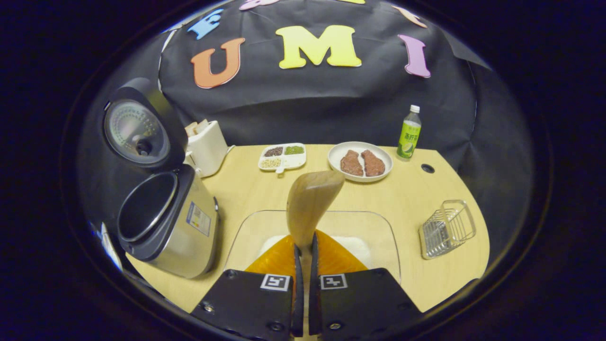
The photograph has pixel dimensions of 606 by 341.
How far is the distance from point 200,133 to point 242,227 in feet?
1.275

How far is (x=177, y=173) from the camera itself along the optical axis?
23.6 cm

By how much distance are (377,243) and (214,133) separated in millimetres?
641

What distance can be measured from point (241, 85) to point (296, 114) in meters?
0.325

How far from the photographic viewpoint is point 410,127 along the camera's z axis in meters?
0.390

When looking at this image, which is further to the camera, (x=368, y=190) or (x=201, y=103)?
(x=201, y=103)

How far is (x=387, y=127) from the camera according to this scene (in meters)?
0.660

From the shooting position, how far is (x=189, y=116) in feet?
2.104

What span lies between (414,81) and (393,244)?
2.647ft

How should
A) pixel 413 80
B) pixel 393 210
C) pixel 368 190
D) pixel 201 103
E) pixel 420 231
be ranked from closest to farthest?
pixel 420 231
pixel 393 210
pixel 368 190
pixel 413 80
pixel 201 103

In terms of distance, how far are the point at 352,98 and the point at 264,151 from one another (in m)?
0.470

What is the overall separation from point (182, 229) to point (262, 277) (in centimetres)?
20.3

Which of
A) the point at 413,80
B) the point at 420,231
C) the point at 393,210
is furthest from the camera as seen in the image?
the point at 413,80

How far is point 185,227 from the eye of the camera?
17.5 cm

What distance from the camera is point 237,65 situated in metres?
0.501

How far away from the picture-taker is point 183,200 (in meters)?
0.189

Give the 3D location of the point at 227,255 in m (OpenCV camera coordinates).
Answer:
(-0.163, 0.199, 0.252)

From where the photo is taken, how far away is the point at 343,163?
46.6 centimetres

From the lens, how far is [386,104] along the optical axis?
0.589 meters

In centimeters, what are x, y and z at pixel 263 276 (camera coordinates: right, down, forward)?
(-2.1, 6.2, 6.2)

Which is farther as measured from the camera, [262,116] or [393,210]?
[262,116]

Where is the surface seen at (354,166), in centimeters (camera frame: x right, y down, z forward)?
(15.3, -2.5, 45.2)

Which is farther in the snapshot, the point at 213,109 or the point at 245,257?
the point at 213,109
